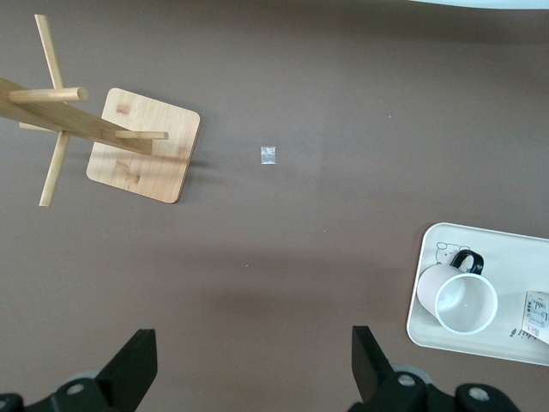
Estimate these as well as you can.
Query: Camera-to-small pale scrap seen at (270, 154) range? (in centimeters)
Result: In this image, the depth of the small pale scrap seen at (270, 154) is roughly 56.7 cm.
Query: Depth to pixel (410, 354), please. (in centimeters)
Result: Relative to the camera, pixel (410, 354) sits at a depth of 58.6 cm.
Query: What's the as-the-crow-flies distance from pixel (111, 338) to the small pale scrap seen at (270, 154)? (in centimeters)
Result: The real-world distance between pixel (111, 338) and the small pale scrap seen at (270, 154) is approximately 42.9 cm.
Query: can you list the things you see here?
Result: wooden mug tree, small shiny square, white tray, white mug with black handle, small white box, black gripper fingers
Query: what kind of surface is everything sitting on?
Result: it's all on a plain, smooth grey-brown surface.
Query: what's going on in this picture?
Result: a wooden mug tree stands on the left and a white tray with a mug on it sits on the right, with two black gripper fingers poking in from the bottom.
